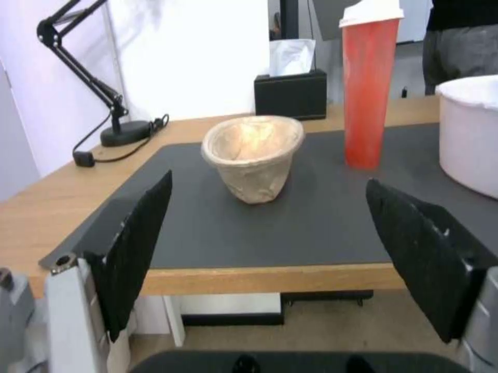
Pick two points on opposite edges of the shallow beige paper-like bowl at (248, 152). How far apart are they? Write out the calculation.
True size ~ 13.5 cm
Endpoints: (206, 134), (289, 169)
Apparent size = sqrt((289 - 206)**2 + (169 - 134)**2) = 90 px
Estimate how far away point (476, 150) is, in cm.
30.6
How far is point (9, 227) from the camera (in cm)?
40.4
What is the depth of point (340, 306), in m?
1.182
